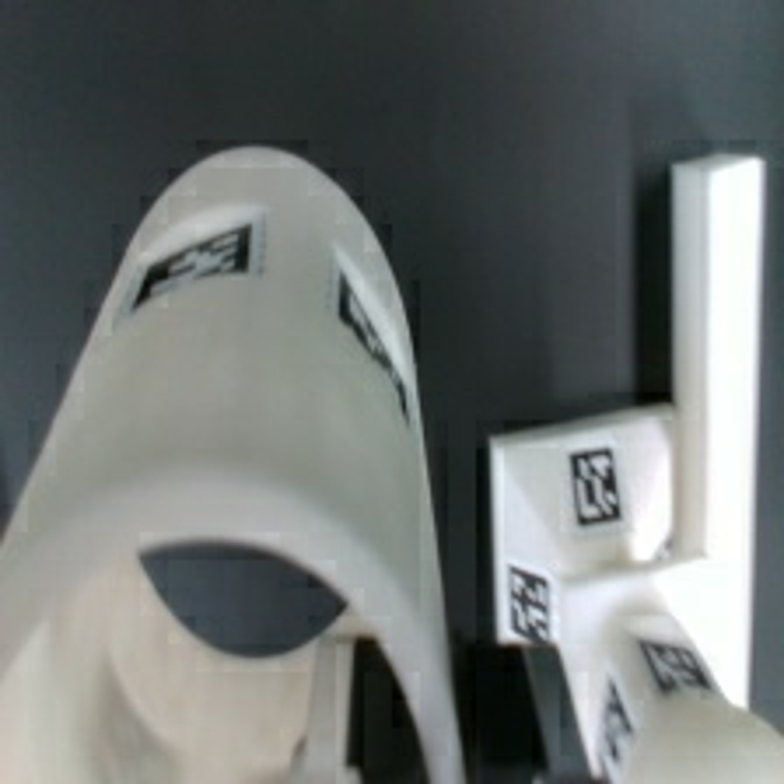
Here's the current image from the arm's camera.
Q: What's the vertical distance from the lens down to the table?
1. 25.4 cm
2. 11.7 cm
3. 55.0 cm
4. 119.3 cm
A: 1.
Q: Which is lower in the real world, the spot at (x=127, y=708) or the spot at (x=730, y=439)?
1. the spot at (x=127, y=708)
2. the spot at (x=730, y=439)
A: 2.
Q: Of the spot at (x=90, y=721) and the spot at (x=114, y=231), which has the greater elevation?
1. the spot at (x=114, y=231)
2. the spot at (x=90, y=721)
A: 2.
